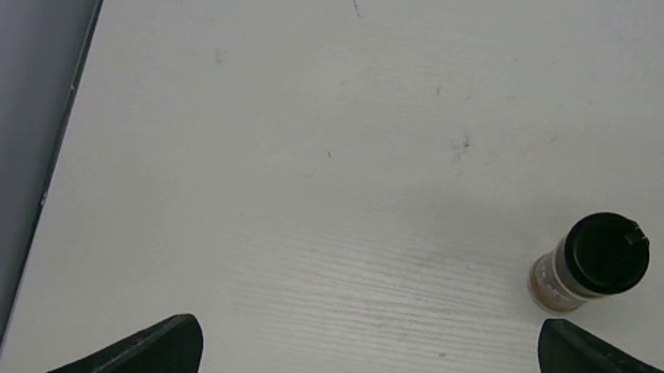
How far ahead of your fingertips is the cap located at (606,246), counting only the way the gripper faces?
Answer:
Close to 3.9 in.
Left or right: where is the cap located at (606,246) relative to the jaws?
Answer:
It's right for the cap located at (606,246).
